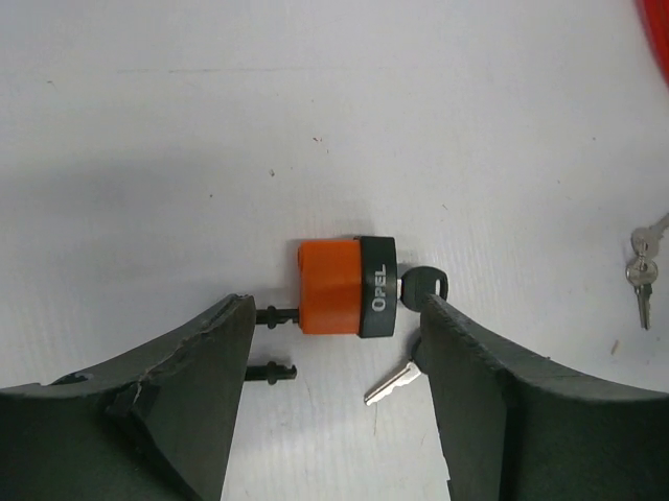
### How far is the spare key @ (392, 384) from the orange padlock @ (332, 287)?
6.5 centimetres.

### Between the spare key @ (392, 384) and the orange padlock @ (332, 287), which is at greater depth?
The spare key.

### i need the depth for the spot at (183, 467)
8.7 centimetres.

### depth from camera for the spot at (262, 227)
19.0 centimetres.

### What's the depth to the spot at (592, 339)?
24.0 centimetres.

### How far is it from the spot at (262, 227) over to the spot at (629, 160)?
22.9 centimetres.

